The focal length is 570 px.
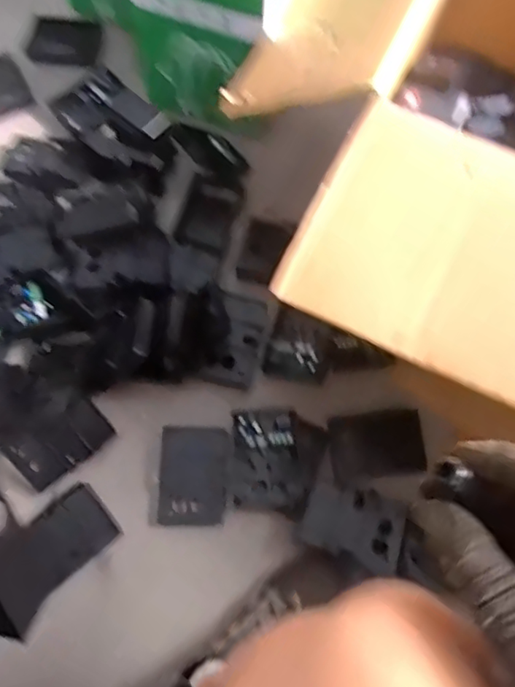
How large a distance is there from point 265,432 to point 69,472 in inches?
10.16

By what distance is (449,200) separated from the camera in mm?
531

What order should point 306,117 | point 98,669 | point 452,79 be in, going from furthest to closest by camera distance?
point 306,117, point 452,79, point 98,669

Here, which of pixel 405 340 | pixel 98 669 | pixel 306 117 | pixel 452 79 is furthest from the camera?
pixel 306 117

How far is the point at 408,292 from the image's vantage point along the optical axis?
1.670 ft

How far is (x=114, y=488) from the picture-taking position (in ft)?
2.430

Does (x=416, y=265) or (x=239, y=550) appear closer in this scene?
(x=416, y=265)

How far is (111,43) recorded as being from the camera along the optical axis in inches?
37.76

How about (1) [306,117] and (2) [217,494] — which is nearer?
(2) [217,494]

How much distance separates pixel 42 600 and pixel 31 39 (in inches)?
34.41

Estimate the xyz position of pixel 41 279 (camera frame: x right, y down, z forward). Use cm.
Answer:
(-29.7, -8.8, 78.0)

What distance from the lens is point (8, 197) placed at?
82.9 centimetres

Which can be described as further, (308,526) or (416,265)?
(308,526)

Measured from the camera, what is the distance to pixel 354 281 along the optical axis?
509 mm

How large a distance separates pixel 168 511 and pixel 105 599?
0.127 meters

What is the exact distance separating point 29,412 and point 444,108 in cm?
76.1

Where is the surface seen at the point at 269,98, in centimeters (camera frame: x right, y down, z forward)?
(1.4, -29.2, 67.2)

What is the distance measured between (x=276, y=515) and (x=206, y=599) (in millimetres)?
135

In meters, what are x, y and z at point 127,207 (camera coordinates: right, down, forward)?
(-0.177, -0.185, 0.772)

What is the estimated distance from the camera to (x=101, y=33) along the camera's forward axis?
0.965 meters

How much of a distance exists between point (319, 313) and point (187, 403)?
0.352m

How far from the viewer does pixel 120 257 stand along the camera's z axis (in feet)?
2.531

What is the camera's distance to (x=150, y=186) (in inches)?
33.90
